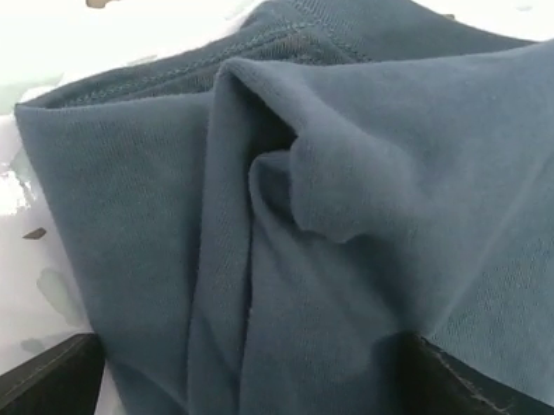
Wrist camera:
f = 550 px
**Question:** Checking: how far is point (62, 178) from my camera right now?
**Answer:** 12.7 cm

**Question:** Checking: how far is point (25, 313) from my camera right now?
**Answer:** 14.4 cm

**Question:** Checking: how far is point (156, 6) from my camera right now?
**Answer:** 14.8 cm

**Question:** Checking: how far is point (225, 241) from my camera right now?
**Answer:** 12.6 cm

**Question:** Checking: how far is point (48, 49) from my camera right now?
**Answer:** 14.2 cm

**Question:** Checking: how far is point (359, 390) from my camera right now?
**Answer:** 13.0 cm

